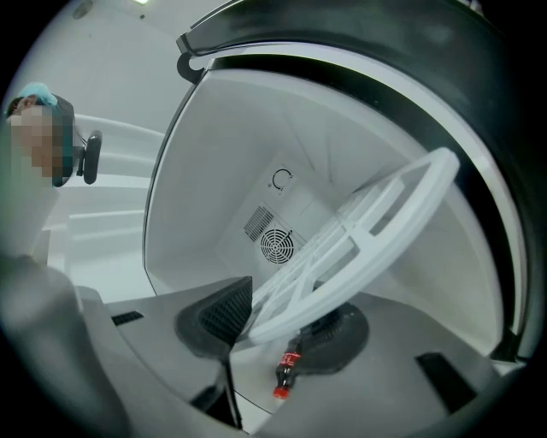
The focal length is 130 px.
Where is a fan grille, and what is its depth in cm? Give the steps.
Pixel: (276, 244)
Opposite edges: (277, 229), (277, 263)
Apparent span = 263 - 229 = 34 px
Physical span: about 7.8 cm
Distance = focal length * physical span / apparent span = 130 * 7.8 / 34 = 29.8 cm
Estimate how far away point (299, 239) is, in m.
0.26
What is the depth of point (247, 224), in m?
0.32
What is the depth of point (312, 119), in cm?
7.2
